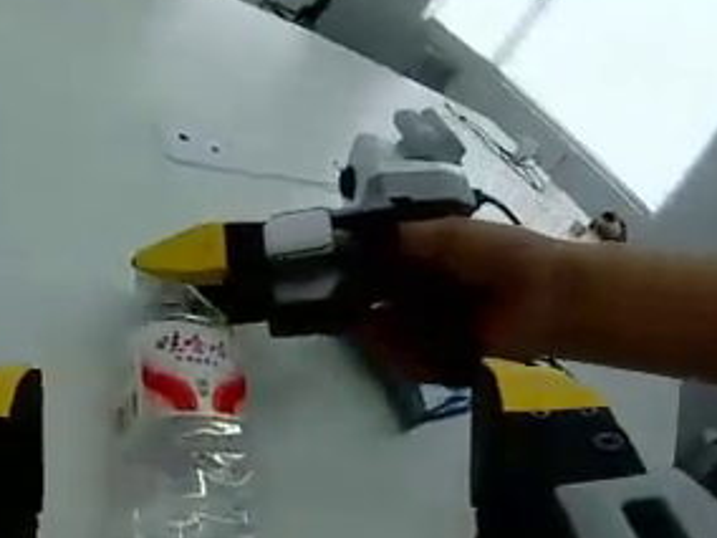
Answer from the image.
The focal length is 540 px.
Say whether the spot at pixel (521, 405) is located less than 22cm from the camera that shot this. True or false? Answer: True.
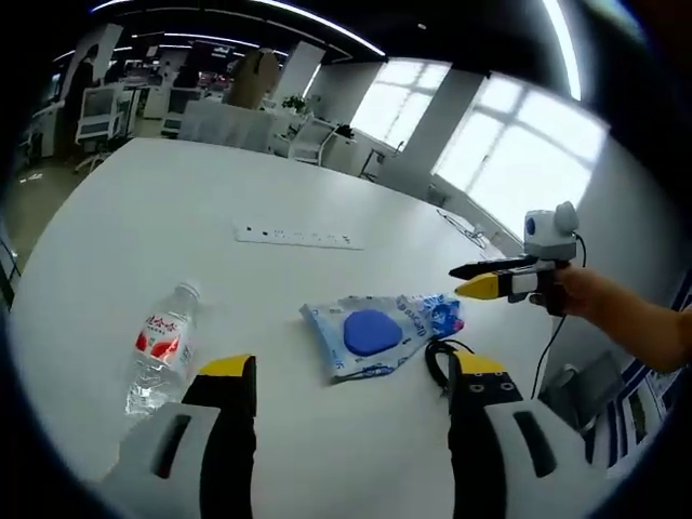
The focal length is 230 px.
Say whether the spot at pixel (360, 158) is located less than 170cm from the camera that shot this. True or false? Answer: False.
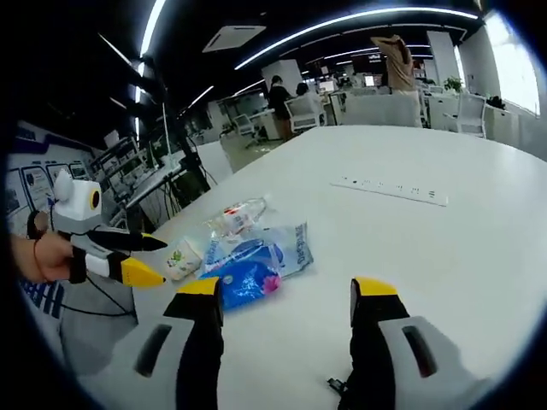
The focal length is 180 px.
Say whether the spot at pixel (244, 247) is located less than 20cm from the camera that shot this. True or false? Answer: False.
